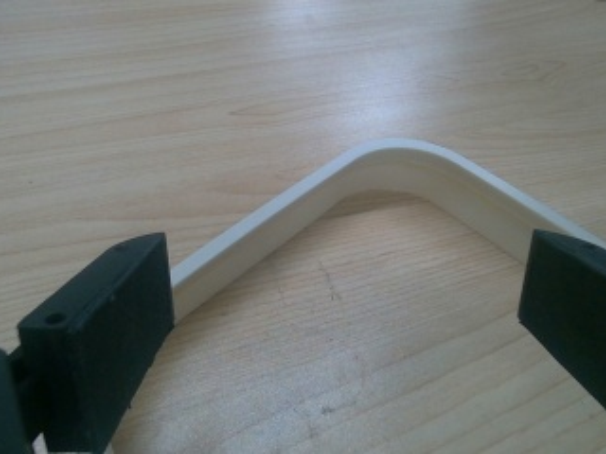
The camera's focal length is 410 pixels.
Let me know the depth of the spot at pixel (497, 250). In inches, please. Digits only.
7.6

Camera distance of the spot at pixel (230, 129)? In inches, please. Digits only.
8.9

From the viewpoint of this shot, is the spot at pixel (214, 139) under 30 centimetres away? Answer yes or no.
Yes

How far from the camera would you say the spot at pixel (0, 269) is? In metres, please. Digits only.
0.163

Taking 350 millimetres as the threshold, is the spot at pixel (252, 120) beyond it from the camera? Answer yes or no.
No

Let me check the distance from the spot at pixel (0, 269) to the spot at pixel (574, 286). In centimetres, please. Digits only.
19.4

